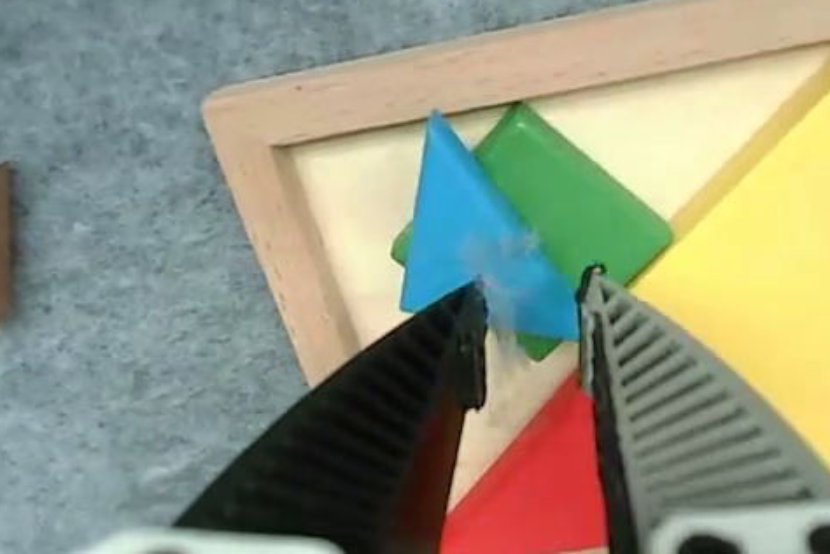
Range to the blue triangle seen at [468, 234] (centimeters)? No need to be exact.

About 13 cm

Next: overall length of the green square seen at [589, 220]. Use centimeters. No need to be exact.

About 4 cm

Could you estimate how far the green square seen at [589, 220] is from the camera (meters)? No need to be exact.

About 0.13 m

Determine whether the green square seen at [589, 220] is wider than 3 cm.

No

